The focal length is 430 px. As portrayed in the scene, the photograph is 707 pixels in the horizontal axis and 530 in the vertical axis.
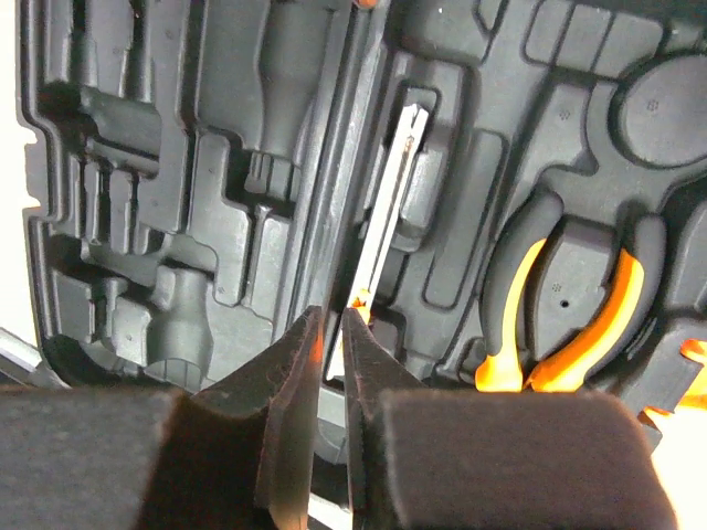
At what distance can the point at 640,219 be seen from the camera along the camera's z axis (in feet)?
0.499

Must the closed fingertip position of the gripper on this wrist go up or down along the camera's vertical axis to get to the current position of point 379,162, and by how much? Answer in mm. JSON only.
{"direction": "up", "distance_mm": 58}

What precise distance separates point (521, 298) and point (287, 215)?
10.6 cm

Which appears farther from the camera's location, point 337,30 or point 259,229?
point 259,229

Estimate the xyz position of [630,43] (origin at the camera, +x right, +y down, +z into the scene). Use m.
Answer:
(0.098, -0.077, 0.150)

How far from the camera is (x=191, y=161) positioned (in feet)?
0.632

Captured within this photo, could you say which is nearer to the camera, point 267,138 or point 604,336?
point 604,336

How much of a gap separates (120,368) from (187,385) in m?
0.044

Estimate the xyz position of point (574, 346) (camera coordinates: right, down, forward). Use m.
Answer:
(0.092, 0.034, 0.174)

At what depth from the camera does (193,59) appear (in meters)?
0.179

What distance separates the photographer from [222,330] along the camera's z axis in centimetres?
22.5

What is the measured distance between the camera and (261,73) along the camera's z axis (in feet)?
0.590

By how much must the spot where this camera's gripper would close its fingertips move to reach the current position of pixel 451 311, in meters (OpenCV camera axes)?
(0.053, 0.003, 0.048)

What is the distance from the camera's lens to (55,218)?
21.3 cm

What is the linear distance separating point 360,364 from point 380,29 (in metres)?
0.113

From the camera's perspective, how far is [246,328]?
22.0 cm

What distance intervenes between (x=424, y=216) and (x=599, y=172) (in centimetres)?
6.8

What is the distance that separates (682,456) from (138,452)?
0.815 feet

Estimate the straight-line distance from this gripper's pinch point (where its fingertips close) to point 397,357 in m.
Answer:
0.061

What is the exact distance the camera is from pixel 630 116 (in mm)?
146

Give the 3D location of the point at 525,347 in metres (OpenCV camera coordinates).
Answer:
(0.077, 0.037, 0.187)

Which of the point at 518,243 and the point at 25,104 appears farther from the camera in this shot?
the point at 25,104

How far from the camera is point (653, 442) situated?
0.164 m

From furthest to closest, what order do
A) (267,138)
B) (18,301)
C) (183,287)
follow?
(18,301), (183,287), (267,138)

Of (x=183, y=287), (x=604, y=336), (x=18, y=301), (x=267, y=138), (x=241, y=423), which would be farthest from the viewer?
(x=18, y=301)

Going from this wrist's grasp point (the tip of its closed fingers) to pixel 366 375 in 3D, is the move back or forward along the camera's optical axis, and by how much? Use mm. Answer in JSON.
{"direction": "back", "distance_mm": 62}

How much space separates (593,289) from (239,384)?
0.142 m
